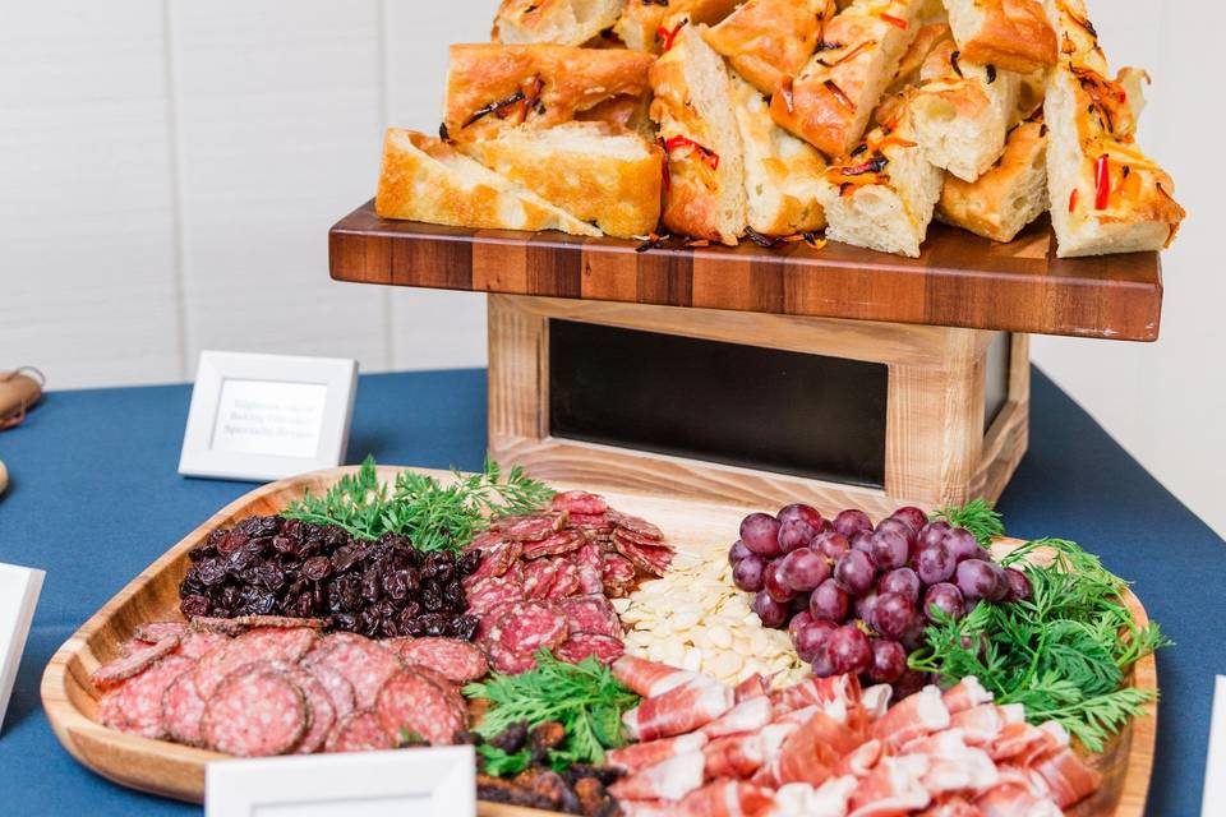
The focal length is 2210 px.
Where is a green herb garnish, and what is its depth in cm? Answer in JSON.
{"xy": [420, 503], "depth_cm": 127.4}
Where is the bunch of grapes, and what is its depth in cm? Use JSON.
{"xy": [863, 586], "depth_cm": 111.1}
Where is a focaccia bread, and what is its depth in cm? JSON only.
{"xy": [459, 189], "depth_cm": 130.7}
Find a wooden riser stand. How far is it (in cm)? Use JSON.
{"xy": [915, 406], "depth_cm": 126.4}
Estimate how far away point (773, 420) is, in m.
1.312
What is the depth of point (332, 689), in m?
1.065
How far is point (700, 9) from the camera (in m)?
1.328
